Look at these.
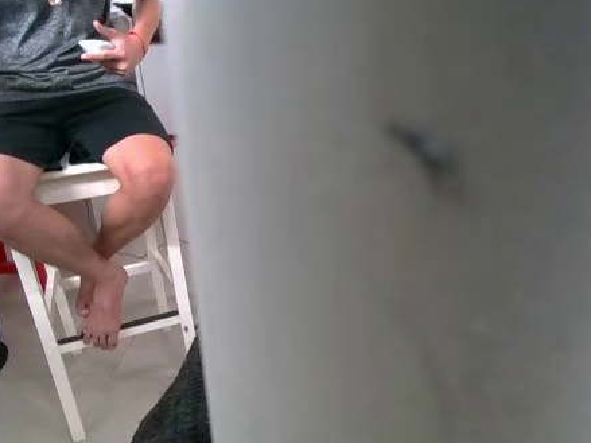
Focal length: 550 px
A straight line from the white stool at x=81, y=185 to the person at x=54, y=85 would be 178 mm long.
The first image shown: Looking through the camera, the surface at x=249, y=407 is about 50 mm away.
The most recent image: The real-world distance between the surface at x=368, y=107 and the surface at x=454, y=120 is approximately 6 mm.
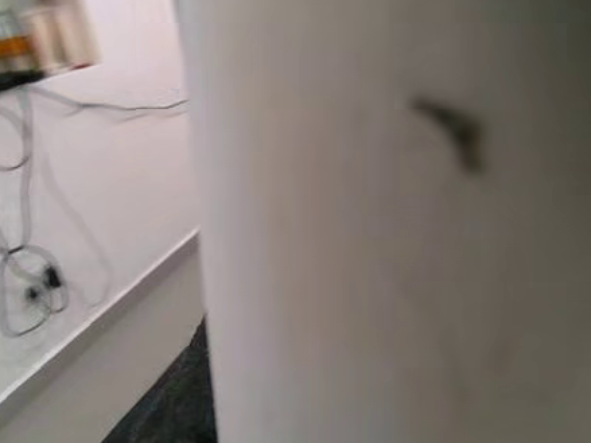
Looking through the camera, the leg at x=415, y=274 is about 47 mm away.
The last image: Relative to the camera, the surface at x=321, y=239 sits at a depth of 49 mm.
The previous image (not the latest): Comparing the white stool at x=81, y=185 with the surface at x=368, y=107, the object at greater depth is the white stool at x=81, y=185.
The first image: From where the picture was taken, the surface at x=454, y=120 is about 35 mm away.
